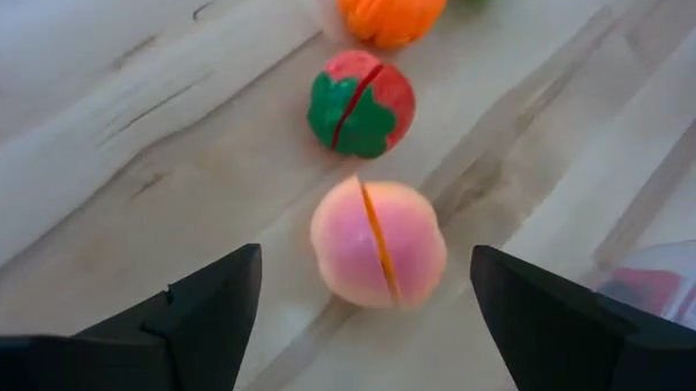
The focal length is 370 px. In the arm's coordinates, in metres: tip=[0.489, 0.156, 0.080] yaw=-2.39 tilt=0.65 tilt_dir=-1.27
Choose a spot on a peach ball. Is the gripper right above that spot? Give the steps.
Peach ball: pixel (378, 244)
Spot straight below the gripper: (340, 263)
Offset right in the picture ~ 0.011 m
Offset up in the picture ~ 0.006 m
Picture right, in the arm's axes = (cos(yaw), sin(yaw)) = (cos(-2.39), sin(-2.39)) = (-0.731, -0.683)
Picture up, in the arm's axes = (-sin(yaw), cos(yaw)) = (0.683, -0.731)
Move = offset right * picture right + offset up * picture up = 0.011 * (-0.731, -0.683) + 0.006 * (0.683, -0.731) = (-0.004, -0.012) m
New position = tip + move = (0.489, 0.156) + (-0.004, -0.012) = (0.485, 0.144) m
Length of the move = sqrt((-0.004)**2 + (-0.012)**2) = 0.013 m
Lined up (within 0.02 m)? 0.013 < 0.02, so yes
